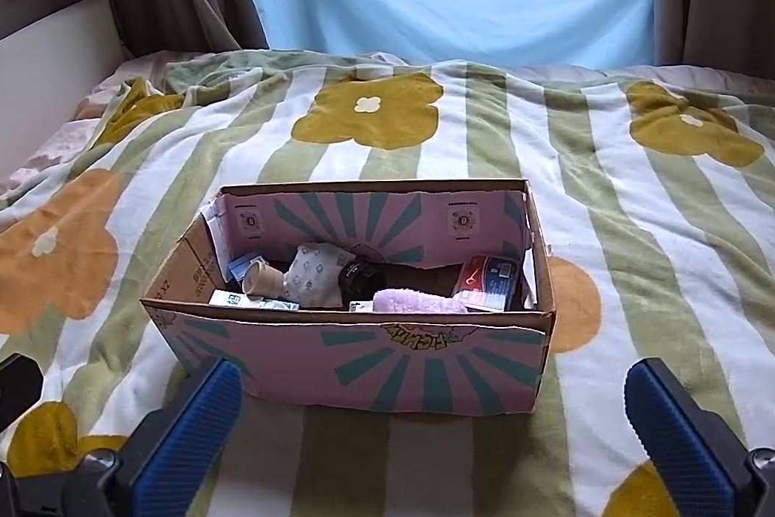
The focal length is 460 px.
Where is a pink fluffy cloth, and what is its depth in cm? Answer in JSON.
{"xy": [387, 301], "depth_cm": 34.7}
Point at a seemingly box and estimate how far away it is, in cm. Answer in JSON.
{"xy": [473, 364], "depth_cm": 29.9}
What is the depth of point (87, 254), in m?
0.455
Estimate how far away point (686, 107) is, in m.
0.719
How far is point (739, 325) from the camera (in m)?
0.357
